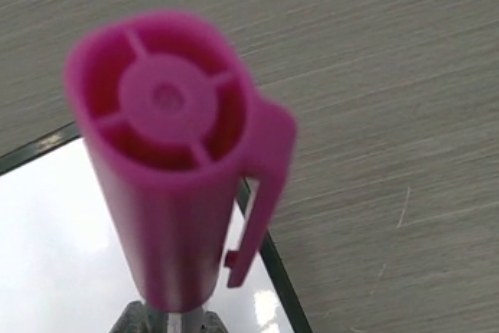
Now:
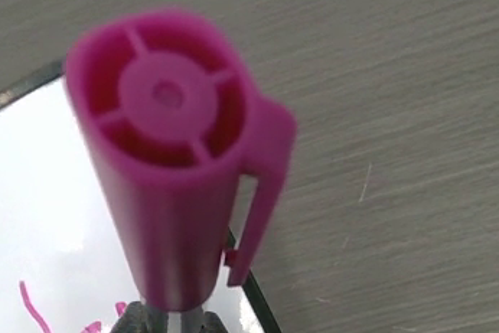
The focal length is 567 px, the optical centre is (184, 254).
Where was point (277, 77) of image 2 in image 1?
[311, 91]
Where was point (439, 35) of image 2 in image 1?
[482, 53]
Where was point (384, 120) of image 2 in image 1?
[424, 141]
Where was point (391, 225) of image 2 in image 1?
[431, 254]
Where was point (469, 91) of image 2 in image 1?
out of view
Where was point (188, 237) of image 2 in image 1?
on the gripper
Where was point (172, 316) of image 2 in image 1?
on the gripper
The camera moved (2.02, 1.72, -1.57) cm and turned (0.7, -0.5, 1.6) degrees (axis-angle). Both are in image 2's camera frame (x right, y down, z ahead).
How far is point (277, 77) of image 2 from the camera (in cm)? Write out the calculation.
In image 1: (311, 91)
Lens distortion: small
Without the rotation = (311, 91) rotated by (-0.7, 0.5, -1.6) degrees = (311, 95)
Parallax in x = 311 - 277 = 34 px
Pixels from centre = 311 - 184 = 127 px
Depth = (focal length * move right - pixels from centre * move ahead) / parallax = (567 * 2.02 - 127 * (-1.57)) / 34 = (1145.34 - (-199.39)) / 34 = 1344.73 / 34 = 39.6 cm
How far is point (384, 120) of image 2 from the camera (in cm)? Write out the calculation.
In image 1: (424, 141)
Lens distortion: small
Without the rotation = (424, 141) rotated by (-0.7, 0.5, -1.6) degrees = (426, 141)
Parallax in x = 426 - 384 = 42 px
Pixels from centre = 426 - 184 = 242 px
Depth = (focal length * move right - pixels from centre * move ahead) / parallax = (567 * 2.02 - 242 * (-1.57)) / 42 = (1145.34 - (-379.94)) / 42 = 1525.28 / 42 = 36.3 cm
